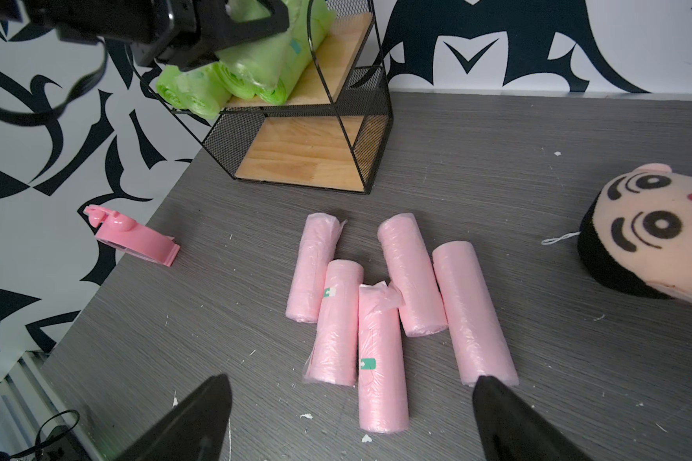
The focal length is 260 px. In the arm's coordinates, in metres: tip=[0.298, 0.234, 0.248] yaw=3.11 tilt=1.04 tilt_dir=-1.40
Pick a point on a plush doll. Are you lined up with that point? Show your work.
Plush doll: at (662, 239)
Where the gripper would land if it went straight down: (425, 403)
Error right in the image ≈ 0.207 m
Error up in the image ≈ 0.105 m
Image right, in the arm's axes = (cos(yaw), sin(yaw)) = (cos(3.11), sin(3.11)) = (-1.000, 0.032)
Image up, in the arm's axes = (-sin(yaw), cos(yaw)) = (-0.032, -1.000)
Move = error right * image right + error up * image up = 0.207 * (-1.000, 0.032) + 0.105 * (-0.032, -1.000) = (-0.210, -0.098) m
Goal = tip + move = (0.298, 0.234) + (-0.210, -0.098) = (0.088, 0.136) m
Length of the move = sqrt((-0.210)^2 + (-0.098)^2) = 0.232 m
Lined up (within 0.02 m)? 0.232 >= 0.02, so no
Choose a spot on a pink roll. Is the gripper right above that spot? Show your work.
Pink roll: at (479, 342)
Where the gripper would land if it went straight down: (425, 403)
Error right in the image ≈ 0.061 m
Error up in the image ≈ 0.046 m
Image right, in the arm's axes = (cos(yaw), sin(yaw)) = (cos(3.11), sin(3.11)) = (-1.000, 0.032)
Image up, in the arm's axes = (-sin(yaw), cos(yaw)) = (-0.032, -1.000)
Move = error right * image right + error up * image up = 0.061 * (-1.000, 0.032) + 0.046 * (-0.032, -1.000) = (-0.062, -0.044) m
Goal = tip + move = (0.298, 0.234) + (-0.062, -0.044) = (0.236, 0.190) m
Length of the move = sqrt((-0.062)^2 + (-0.044)^2) = 0.076 m
Lined up (within 0.02 m)? 0.076 >= 0.02, so no
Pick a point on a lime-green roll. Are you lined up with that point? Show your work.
Lime-green roll: at (167, 89)
Where the gripper would land if it went straight down: (425, 403)
Error right in the image ≈ -0.273 m
Error up in the image ≈ 0.329 m
Image right, in the arm's axes = (cos(yaw), sin(yaw)) = (cos(3.11), sin(3.11)) = (-1.000, 0.032)
Image up, in the arm's axes = (-sin(yaw), cos(yaw)) = (-0.032, -1.000)
Move = error right * image right + error up * image up = -0.273 * (-1.000, 0.032) + 0.329 * (-0.032, -1.000) = (0.262, -0.338) m
Goal = tip + move = (0.298, 0.234) + (0.262, -0.338) = (0.560, -0.104) m
Length of the move = sqrt(0.262^2 + (-0.338)^2) = 0.428 m
Lined up (within 0.02 m)? 0.428 >= 0.02, so no
